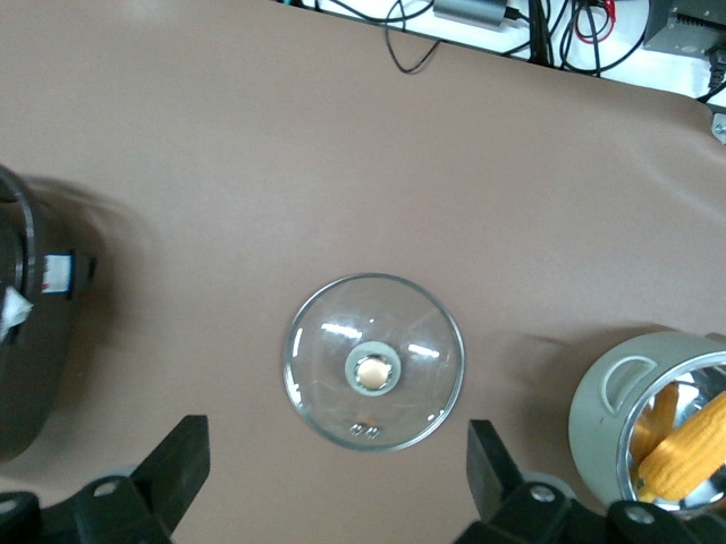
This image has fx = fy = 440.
pixel of the pot ... (608, 418)
pixel (278, 17) distance from viewpoint ... 0.60 meters.
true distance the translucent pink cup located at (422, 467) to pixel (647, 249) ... Can't see any translucent pink cup.
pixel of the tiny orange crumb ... Not found.
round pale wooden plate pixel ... Not in the image.
